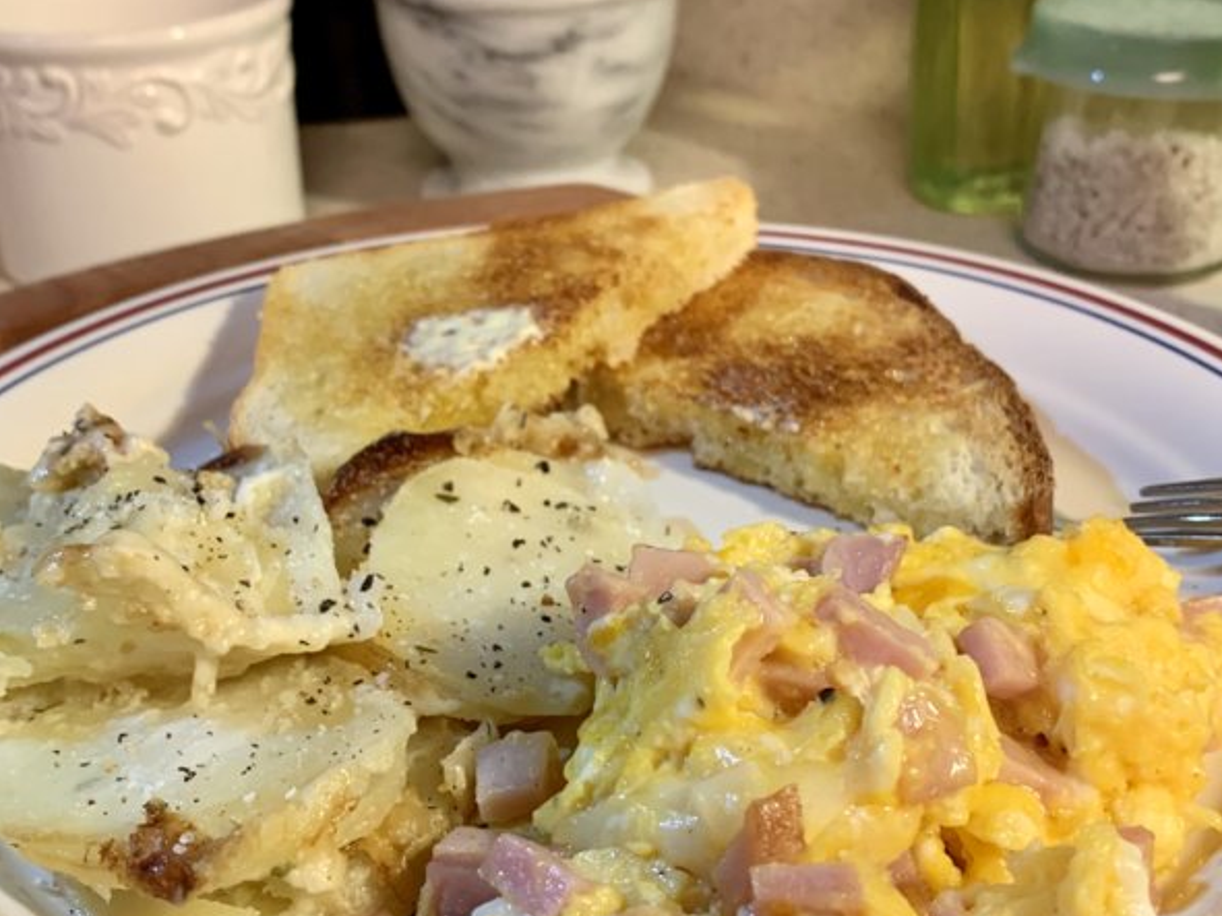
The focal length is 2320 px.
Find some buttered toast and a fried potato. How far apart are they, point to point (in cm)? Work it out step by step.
Buttered toast: at (476, 317), depth: about 50.9 cm
Fried potato: at (92, 569), depth: about 39.0 cm
Gap in the image plane: about 7.7 cm
Depth gap = 50.9 - 39.0 = 11.9 cm
Total distance = sqrt(gap in the image plane^2 + depth gap^2) = sqrt(7.7^2 + 11.9^2) = 14.2 cm
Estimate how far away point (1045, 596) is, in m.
0.390
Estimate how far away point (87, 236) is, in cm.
58.6
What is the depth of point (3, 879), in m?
0.388
